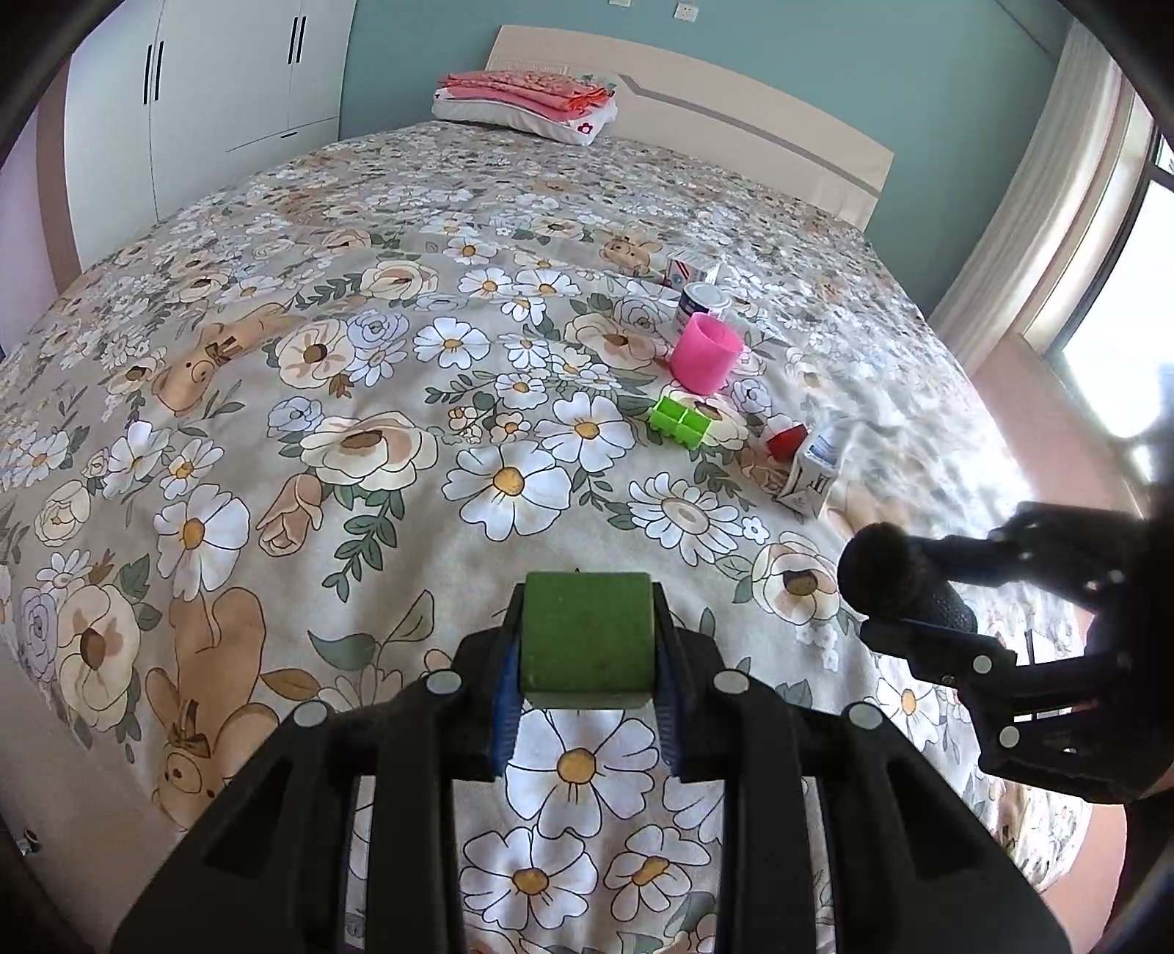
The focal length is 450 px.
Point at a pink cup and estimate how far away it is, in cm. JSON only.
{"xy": [706, 349], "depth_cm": 36.6}
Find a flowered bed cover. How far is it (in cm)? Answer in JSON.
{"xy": [299, 435], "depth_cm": 25.6}
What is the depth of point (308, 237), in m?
0.452
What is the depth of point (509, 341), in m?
0.364
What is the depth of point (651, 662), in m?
0.092
